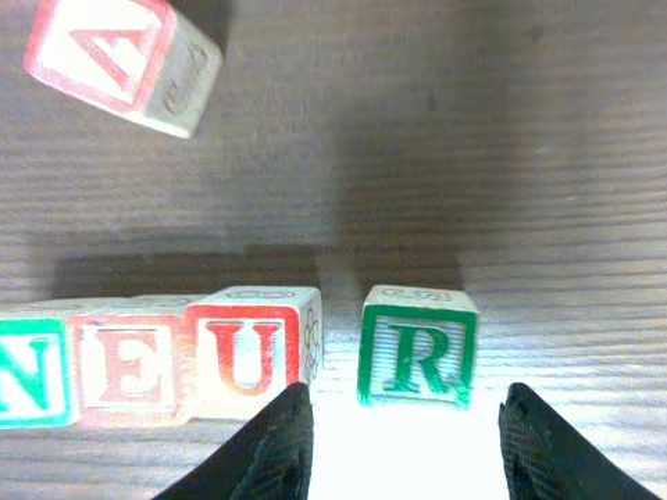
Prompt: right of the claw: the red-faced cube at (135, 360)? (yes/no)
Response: no

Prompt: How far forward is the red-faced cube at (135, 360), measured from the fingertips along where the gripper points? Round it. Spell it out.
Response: two centimetres

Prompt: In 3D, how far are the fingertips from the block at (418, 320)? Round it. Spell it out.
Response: three centimetres

